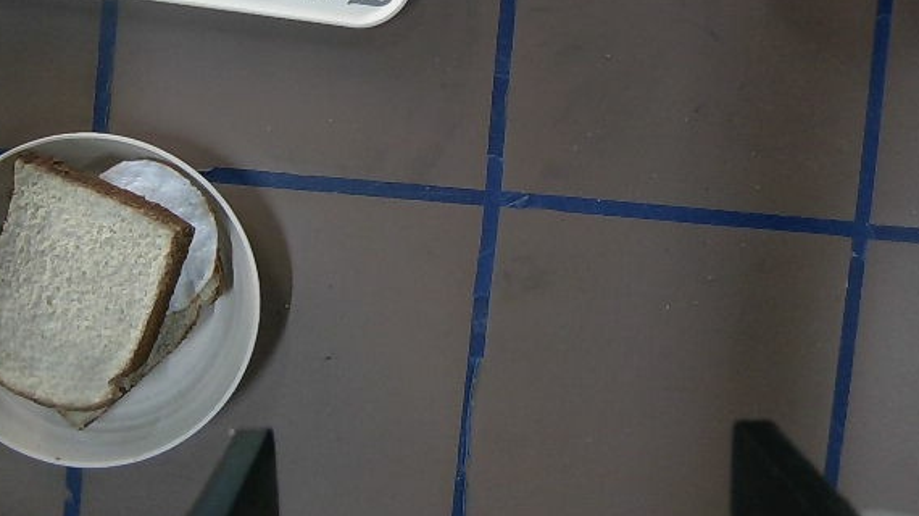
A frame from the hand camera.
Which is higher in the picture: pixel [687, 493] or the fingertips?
The fingertips
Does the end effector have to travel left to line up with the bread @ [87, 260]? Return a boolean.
True
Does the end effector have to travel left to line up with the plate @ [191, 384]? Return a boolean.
True
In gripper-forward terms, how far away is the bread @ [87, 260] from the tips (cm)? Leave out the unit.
26.1
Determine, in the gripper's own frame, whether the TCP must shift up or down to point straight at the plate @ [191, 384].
down
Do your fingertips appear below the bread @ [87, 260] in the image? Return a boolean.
True
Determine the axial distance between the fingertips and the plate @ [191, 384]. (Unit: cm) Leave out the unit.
29.1
